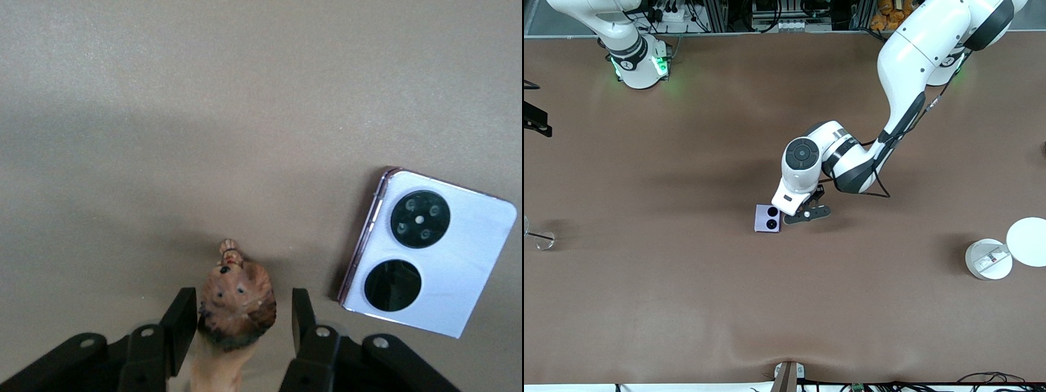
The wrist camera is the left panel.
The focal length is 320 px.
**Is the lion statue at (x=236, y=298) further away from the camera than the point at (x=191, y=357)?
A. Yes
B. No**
B. No

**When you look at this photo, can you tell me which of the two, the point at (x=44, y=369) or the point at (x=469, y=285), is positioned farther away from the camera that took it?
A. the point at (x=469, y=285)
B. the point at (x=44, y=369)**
A. the point at (x=469, y=285)

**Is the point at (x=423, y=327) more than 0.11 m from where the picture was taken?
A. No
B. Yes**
B. Yes

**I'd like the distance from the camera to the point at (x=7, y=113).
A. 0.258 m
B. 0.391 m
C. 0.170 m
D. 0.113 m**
C. 0.170 m

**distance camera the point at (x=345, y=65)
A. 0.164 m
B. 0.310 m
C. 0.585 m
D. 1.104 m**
A. 0.164 m

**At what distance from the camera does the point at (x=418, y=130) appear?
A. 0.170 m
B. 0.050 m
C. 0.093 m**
A. 0.170 m

